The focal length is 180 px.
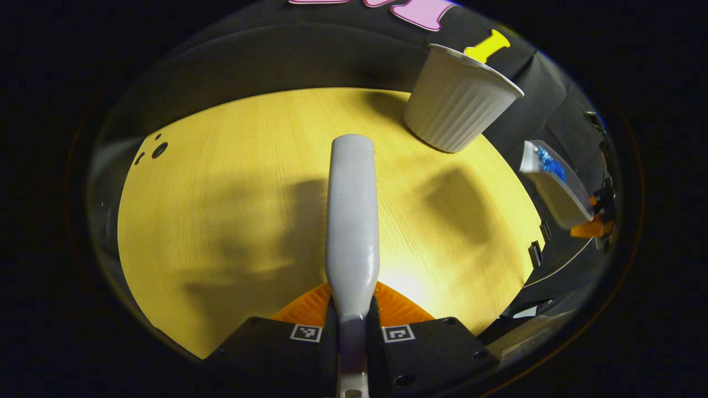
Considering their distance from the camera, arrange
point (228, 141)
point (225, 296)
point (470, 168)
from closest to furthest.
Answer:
1. point (225, 296)
2. point (228, 141)
3. point (470, 168)

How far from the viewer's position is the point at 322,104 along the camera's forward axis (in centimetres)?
31.7

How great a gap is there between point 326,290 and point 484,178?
0.402 meters

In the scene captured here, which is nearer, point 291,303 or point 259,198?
point 291,303

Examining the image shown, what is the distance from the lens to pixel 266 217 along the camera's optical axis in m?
0.196

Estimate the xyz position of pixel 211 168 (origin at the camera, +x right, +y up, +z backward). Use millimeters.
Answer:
(-222, 60, -206)

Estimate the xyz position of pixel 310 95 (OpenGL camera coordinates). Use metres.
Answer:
(-0.098, 0.280, -0.331)

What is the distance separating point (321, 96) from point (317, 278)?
1.339ft

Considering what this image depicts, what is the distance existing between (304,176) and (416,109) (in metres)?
0.253

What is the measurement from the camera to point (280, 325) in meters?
0.067

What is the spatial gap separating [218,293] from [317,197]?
0.637 feet

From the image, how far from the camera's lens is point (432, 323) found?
68mm

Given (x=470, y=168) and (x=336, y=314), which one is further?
(x=470, y=168)

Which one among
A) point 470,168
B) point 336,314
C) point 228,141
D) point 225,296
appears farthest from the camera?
point 470,168

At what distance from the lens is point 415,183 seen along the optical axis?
26.2 centimetres

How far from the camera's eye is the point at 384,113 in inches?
13.59

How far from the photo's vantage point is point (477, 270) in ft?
0.699

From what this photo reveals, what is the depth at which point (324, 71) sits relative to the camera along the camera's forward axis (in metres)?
0.323

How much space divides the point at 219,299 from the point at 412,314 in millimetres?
210

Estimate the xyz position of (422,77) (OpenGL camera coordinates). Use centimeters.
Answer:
(13.0, 26.7, -23.4)

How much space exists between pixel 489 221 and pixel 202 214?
478mm

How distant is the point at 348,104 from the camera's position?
0.335 meters

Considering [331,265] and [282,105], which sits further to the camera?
[282,105]
